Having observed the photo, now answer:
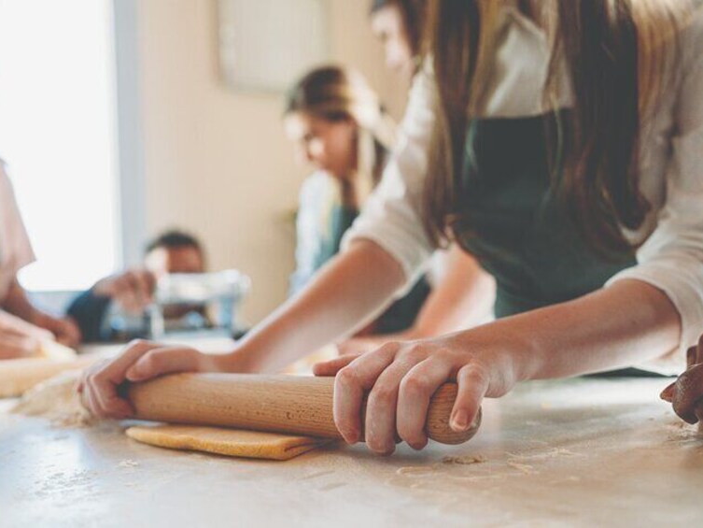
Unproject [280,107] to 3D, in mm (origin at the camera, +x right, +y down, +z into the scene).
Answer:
(-343, -754, 4010)

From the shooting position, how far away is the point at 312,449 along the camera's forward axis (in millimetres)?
682

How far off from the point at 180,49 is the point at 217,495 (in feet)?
11.2

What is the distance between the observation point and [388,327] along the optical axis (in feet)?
8.81

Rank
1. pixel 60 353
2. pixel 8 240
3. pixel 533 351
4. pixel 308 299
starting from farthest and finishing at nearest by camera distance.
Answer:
pixel 8 240 → pixel 60 353 → pixel 308 299 → pixel 533 351

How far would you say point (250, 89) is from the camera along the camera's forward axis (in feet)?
12.8

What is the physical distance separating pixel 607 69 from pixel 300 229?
2613 millimetres

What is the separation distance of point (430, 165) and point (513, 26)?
0.21 m

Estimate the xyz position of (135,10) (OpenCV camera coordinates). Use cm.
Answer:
(-94, -110, 359)

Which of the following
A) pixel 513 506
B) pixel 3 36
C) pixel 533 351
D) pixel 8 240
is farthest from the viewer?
pixel 3 36

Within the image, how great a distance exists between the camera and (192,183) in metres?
3.76

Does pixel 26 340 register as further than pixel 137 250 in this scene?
No

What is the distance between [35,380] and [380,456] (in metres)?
0.66

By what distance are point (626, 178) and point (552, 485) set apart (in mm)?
439

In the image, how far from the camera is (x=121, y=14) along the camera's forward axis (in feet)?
11.8

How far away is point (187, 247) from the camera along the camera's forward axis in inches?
134

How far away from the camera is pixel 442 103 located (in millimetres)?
1060

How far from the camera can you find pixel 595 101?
0.88 meters

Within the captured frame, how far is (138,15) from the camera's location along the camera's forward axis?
3.59 meters

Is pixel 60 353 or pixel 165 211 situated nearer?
pixel 60 353

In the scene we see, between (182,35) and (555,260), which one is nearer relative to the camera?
(555,260)

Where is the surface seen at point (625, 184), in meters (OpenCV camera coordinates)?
(0.29, -0.08, 0.88)

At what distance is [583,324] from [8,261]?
1819 mm
